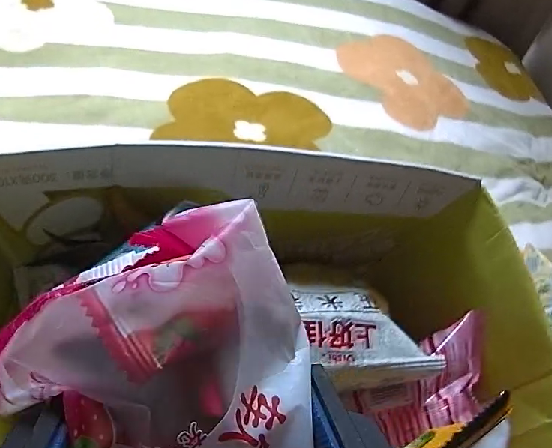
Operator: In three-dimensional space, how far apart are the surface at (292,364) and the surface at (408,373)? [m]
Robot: 0.164 m.
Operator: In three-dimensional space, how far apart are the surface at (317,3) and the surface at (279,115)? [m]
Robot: 0.429 m.
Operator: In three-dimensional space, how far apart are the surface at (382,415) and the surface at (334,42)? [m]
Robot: 0.871 m.
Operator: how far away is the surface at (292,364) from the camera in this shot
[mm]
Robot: 105 mm.
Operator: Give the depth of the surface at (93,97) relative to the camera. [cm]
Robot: 67.6 cm.
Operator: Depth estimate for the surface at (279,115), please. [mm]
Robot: 772 mm.
